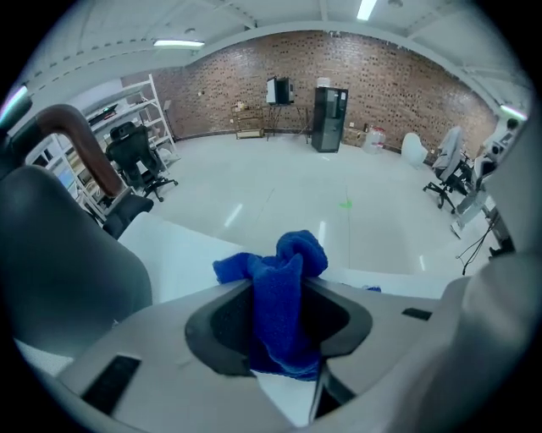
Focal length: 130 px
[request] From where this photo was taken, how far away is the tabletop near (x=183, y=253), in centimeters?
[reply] 13.9 cm.
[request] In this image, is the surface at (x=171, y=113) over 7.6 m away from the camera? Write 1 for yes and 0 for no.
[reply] 0
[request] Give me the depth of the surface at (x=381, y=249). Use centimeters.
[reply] 88.4 cm.
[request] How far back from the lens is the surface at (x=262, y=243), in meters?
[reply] 1.014 m.
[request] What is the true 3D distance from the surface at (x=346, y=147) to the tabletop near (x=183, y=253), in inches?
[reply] 123.3 in.
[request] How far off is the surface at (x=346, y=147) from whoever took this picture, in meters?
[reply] 2.328 m.
